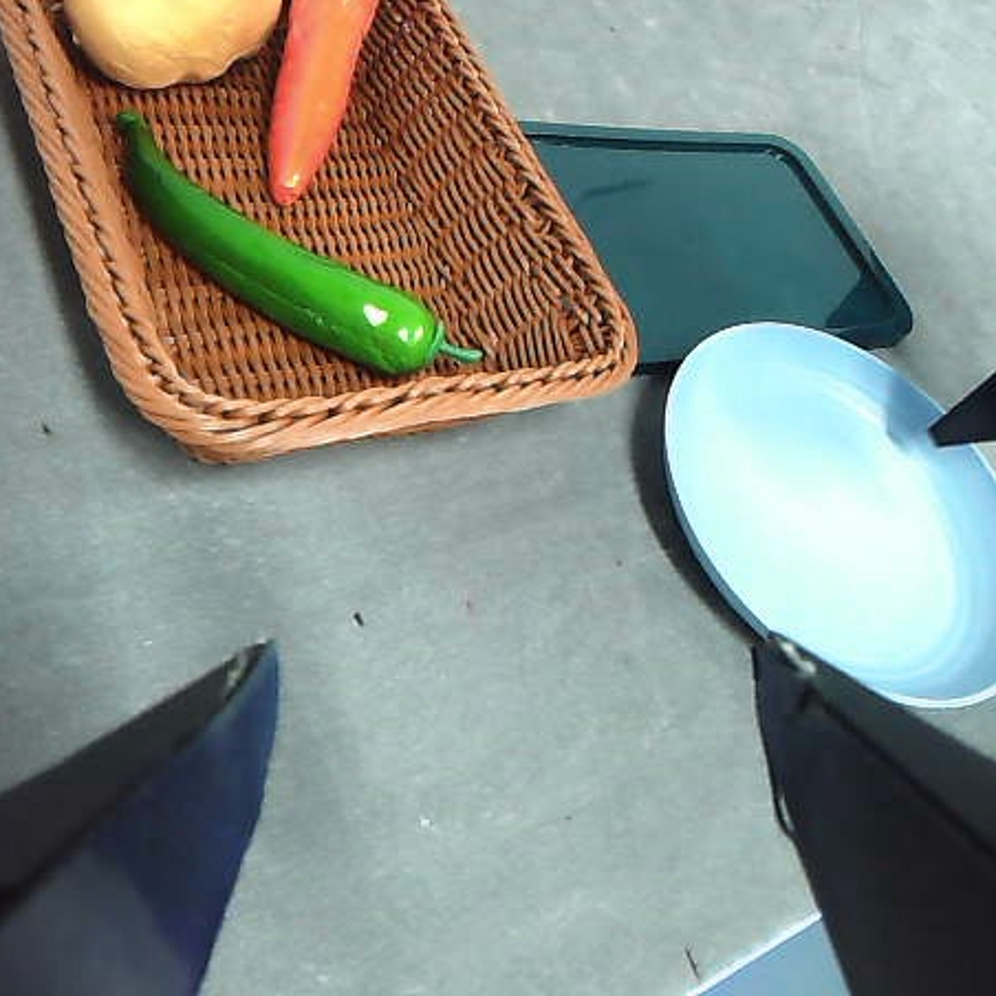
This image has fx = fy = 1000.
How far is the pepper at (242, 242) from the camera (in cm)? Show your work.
Real span ≈ 13.7 cm
Opposite edges: (129, 169), (430, 365)
Span in pixels = √((430 - 129)² + (365 - 169)²) = 359 px
Depth = focal length · real span / span in pixels = 1000 · 13.7 / 359 = 38.2 cm
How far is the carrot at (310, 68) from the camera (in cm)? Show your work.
Real span ≈ 3.1 cm
Opposite edges: (280, 64), (354, 75)
Span in pixels = √((354 - 280)² + (75 - 64)²) = 75 px
Depth = focal length · real span / span in pixels = 1000 · 3.1 / 75 = 41.3 cm
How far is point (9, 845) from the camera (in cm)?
8.1
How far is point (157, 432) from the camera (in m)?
0.350
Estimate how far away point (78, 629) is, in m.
0.305
